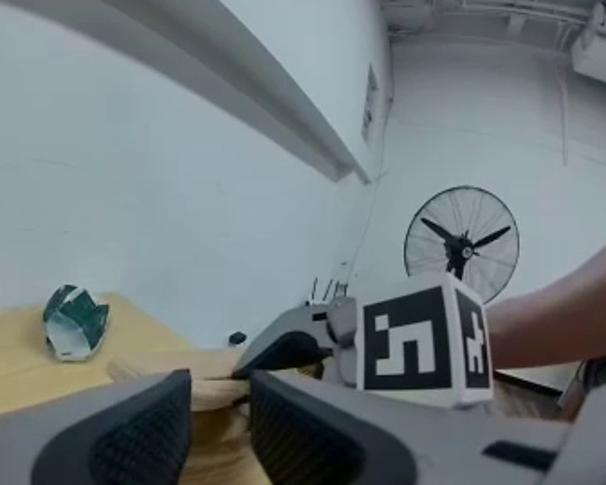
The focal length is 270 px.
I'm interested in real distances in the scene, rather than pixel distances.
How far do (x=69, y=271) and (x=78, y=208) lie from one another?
5.88 inches

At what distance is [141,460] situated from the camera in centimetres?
6.6

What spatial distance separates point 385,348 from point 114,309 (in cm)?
60.0

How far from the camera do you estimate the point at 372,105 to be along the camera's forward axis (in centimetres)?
223.6

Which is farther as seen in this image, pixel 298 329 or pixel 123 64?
pixel 123 64

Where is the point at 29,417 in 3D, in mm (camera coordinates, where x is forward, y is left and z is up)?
(45, 74, -54)

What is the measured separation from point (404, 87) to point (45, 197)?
3248 millimetres

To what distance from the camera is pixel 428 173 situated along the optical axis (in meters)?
2.641

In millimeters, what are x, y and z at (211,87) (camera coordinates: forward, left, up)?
(741, 259, 487)

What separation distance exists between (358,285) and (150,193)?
240.4 centimetres

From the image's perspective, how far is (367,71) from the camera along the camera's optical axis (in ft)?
6.112

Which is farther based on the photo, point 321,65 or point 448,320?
point 321,65

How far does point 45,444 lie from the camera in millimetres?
38

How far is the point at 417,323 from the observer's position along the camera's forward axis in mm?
146

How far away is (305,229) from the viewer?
1791mm

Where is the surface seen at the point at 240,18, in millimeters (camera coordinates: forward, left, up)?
(564, 122, 569)

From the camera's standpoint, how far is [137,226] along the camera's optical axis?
0.615m

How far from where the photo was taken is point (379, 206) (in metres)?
2.761

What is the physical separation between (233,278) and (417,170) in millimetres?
2267

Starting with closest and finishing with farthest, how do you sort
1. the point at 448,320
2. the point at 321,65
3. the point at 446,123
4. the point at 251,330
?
the point at 448,320, the point at 321,65, the point at 251,330, the point at 446,123

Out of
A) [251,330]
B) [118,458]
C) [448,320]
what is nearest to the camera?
[118,458]

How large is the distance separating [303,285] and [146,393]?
198.3 cm
